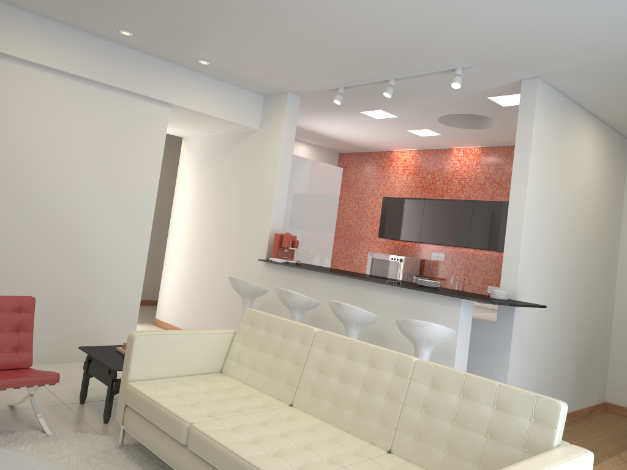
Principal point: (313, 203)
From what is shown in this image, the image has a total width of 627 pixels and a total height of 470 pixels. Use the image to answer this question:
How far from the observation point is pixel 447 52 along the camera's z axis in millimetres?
4528

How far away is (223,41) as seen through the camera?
499 centimetres

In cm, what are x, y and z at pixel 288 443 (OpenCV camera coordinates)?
(-13, 123, 278)

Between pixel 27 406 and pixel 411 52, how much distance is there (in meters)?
4.12

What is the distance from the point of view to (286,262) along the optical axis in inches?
234

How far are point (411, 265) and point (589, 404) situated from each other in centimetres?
300

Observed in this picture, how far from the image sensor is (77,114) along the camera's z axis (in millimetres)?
5269

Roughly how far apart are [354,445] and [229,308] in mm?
3910

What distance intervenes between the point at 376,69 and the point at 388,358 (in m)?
3.04

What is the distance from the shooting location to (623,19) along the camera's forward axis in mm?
3565

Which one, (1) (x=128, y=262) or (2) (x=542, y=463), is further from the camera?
(1) (x=128, y=262)

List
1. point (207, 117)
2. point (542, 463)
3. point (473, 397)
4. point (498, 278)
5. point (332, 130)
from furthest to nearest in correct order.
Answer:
point (332, 130) > point (498, 278) > point (207, 117) > point (473, 397) > point (542, 463)

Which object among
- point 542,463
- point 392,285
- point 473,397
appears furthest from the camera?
point 392,285

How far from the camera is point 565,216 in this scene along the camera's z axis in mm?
5315

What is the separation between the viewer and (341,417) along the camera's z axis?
122 inches

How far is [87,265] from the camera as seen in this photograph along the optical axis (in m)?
5.39

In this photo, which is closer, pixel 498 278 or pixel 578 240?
pixel 578 240

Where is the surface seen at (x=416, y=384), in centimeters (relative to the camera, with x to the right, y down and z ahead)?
(54, 96, 287)

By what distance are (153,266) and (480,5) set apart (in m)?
7.55

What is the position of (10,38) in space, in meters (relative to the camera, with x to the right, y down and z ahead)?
(-2.67, -1.45, 4.77)

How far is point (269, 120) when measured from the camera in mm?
6554

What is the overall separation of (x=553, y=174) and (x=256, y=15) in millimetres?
3077

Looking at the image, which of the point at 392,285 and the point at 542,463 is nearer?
the point at 542,463
